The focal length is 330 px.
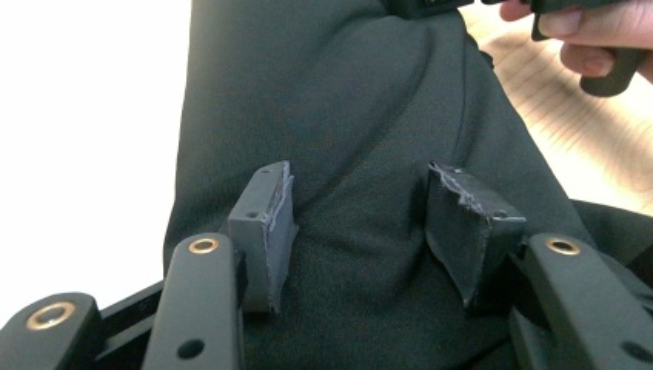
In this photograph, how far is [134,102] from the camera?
0.127 meters

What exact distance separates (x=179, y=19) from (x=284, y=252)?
111 mm

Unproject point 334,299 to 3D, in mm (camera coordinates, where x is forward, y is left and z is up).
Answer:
(105, -3, -36)

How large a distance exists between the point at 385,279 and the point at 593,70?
170 millimetres

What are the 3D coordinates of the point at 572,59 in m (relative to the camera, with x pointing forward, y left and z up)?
(0.183, -0.137, 0.069)

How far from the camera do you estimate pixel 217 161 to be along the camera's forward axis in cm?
11.2

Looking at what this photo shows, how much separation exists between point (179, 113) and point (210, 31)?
48 millimetres

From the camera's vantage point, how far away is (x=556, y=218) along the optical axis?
137mm

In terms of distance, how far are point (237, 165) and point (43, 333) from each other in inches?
2.78

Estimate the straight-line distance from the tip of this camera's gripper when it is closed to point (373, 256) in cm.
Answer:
2.0

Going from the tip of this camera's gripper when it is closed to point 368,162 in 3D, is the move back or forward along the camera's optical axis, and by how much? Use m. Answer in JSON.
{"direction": "forward", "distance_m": 0.028}

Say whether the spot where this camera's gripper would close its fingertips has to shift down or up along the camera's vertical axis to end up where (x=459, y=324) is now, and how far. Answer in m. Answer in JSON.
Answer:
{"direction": "down", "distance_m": 0.036}

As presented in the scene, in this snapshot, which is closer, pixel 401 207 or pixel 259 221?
pixel 259 221

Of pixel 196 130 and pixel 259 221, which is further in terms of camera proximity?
pixel 196 130

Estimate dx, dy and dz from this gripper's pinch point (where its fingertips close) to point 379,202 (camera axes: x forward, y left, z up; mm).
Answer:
(17, -10, 0)

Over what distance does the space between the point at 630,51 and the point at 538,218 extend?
109mm

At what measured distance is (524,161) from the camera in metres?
0.160

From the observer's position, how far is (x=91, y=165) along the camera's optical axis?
11.3cm

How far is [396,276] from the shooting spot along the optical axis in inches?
4.50

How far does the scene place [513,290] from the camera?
0.239 ft

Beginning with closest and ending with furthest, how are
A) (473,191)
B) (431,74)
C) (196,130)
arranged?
(473,191)
(196,130)
(431,74)

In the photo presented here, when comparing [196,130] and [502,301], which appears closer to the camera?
[502,301]

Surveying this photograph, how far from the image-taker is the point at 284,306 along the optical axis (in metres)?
0.100

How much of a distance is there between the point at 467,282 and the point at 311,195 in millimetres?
63

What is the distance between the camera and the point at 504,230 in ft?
0.241

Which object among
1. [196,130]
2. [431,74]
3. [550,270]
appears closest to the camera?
[550,270]

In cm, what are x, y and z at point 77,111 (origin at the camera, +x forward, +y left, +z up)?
(11.9, 8.9, 2.6)
